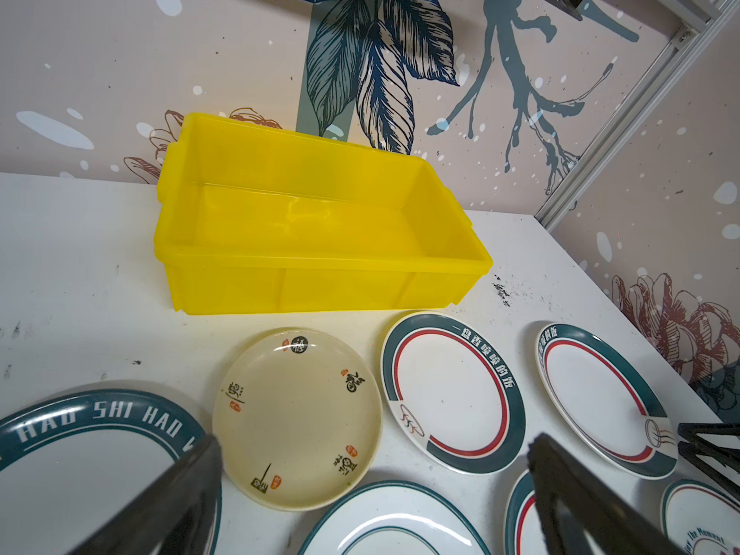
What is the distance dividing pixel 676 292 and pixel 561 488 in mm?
733

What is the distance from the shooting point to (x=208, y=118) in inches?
15.67

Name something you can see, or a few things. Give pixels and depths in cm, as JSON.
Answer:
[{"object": "small yellowish plate", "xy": [297, 417], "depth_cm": 29.5}]

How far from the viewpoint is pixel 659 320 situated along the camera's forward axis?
611 mm

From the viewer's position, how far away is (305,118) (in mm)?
460

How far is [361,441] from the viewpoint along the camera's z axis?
0.965 ft

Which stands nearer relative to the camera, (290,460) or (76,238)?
(290,460)

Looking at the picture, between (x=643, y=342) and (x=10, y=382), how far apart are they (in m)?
0.848

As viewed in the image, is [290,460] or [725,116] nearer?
[290,460]

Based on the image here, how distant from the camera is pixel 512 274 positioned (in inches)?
22.73

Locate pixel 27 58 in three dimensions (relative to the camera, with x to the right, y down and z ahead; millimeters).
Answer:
(-358, -214, 326)

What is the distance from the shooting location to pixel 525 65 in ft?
1.690

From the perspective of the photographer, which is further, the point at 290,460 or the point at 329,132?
the point at 329,132

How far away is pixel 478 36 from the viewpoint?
46.1cm

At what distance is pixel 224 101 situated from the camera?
41.3cm

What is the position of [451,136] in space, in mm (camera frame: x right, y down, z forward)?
(151, -243, 569)

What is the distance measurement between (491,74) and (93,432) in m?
0.647

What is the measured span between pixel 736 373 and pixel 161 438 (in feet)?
2.719
